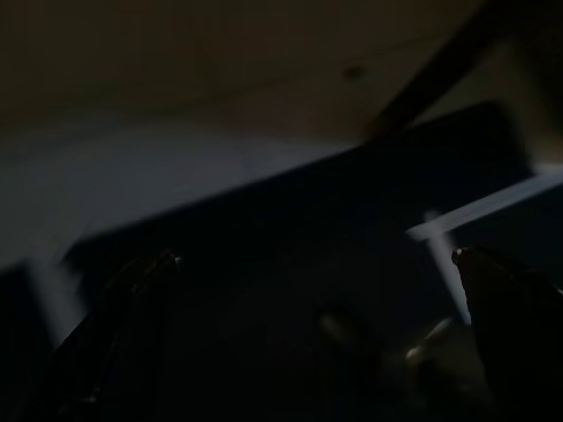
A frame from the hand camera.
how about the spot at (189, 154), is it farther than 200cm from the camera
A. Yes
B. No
B.

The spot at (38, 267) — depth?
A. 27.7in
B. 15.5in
A.

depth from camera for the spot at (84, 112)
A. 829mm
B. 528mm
A.

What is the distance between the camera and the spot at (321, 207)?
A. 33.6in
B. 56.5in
A.

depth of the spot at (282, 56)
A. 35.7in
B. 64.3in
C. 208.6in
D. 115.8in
A.

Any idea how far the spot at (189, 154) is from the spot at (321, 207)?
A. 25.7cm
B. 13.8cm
A.

